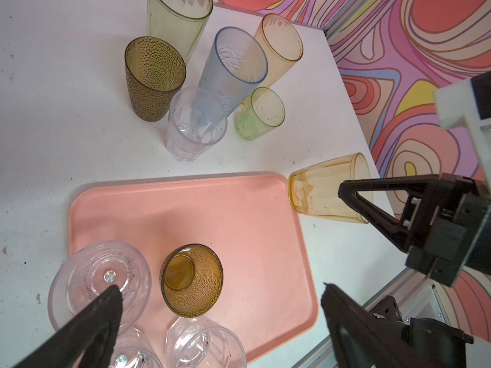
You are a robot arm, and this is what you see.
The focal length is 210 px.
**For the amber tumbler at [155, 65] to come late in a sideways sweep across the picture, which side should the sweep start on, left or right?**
right

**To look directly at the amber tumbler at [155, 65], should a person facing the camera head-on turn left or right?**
right

